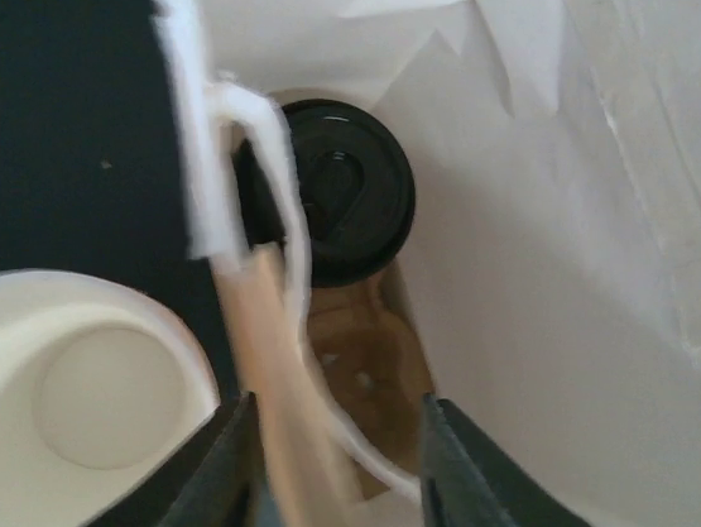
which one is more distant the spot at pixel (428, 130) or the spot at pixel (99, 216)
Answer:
the spot at pixel (99, 216)
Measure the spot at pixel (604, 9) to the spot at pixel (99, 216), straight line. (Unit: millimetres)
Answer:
288 mm
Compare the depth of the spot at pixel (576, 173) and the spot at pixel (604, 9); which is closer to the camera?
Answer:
the spot at pixel (604, 9)
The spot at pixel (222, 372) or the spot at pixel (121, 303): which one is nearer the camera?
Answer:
the spot at pixel (121, 303)
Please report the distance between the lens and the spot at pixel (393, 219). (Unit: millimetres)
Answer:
228 mm
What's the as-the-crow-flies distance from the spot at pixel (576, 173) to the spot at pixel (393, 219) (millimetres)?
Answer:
80 mm
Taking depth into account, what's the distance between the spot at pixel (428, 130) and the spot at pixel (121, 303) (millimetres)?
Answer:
164 mm
